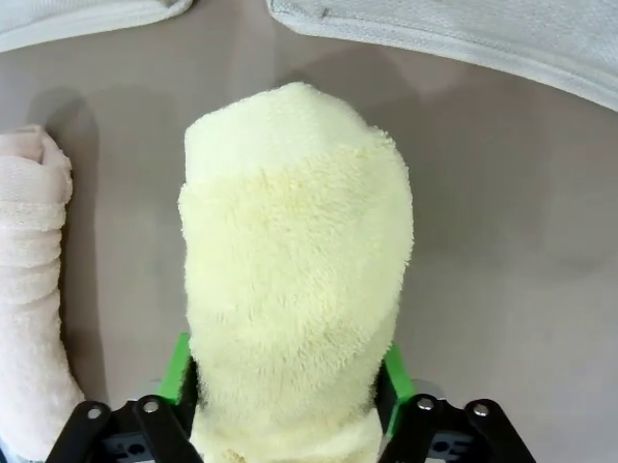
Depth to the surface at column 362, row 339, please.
Looks like 10.4 cm.

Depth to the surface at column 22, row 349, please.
Looks like 16.0 cm.

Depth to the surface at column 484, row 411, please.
Looks like 8.8 cm.

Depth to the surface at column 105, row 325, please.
Looks like 21.5 cm.

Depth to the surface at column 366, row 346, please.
Looks like 10.6 cm.

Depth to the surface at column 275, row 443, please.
Looks like 10.9 cm.

